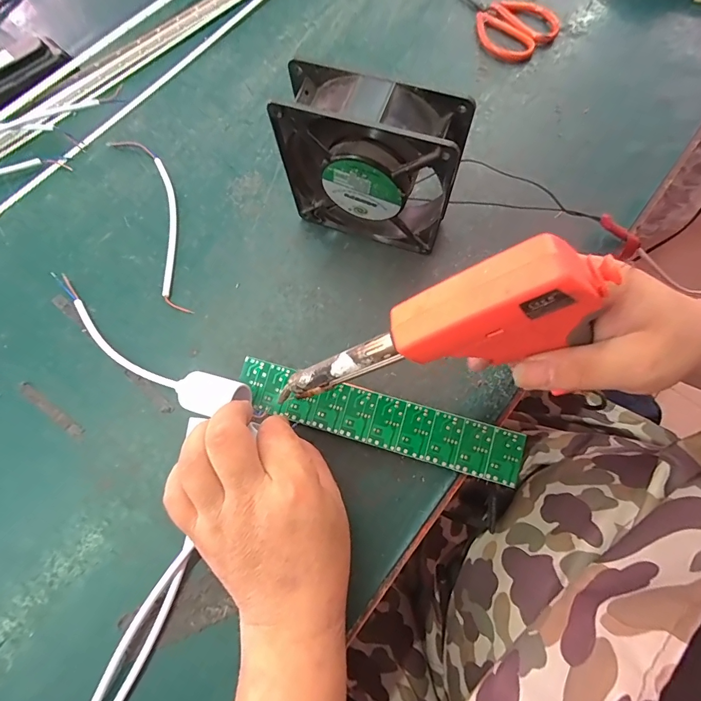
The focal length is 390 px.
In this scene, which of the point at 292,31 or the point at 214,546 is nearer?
the point at 214,546

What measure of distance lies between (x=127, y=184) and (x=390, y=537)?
383 millimetres

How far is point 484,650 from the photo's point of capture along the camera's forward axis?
0.843 feet

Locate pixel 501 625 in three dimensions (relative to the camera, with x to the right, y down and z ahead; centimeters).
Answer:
(9.7, 17.7, 25.2)

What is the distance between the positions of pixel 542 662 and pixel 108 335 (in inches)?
13.74

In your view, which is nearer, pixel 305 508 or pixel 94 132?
pixel 305 508

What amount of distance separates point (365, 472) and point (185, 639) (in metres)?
0.154

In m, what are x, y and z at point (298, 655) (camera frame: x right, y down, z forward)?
(-0.027, 0.158, 0.202)

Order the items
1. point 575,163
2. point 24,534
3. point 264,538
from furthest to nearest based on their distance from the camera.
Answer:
1. point 575,163
2. point 24,534
3. point 264,538

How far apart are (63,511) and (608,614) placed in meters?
0.330

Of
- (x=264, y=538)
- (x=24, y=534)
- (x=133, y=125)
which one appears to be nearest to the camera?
(x=264, y=538)

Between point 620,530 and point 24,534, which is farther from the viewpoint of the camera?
point 24,534

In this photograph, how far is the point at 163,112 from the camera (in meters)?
0.394

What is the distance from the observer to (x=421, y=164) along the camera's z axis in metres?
0.239

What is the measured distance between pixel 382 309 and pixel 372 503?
14.9 centimetres

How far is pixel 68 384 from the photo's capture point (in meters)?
0.307

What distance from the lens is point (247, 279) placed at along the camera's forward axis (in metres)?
0.332

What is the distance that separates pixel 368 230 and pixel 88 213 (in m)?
0.258

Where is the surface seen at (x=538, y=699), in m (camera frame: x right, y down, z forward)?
(0.081, 0.151, 0.169)

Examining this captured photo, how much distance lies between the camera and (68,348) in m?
0.316

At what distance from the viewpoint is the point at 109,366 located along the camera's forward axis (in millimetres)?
308

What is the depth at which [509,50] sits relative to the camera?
15.62 inches

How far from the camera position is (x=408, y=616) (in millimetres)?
355
